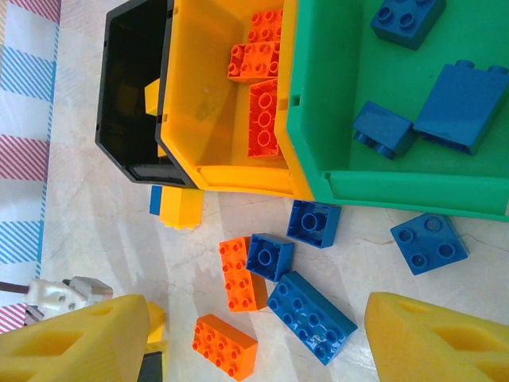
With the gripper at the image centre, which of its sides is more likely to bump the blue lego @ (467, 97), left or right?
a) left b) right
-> b)
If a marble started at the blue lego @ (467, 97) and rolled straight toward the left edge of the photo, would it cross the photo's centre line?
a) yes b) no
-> a)
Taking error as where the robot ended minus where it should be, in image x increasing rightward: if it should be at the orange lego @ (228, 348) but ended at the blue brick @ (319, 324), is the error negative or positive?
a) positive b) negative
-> a)
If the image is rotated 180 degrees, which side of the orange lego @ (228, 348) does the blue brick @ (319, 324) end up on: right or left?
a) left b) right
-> a)
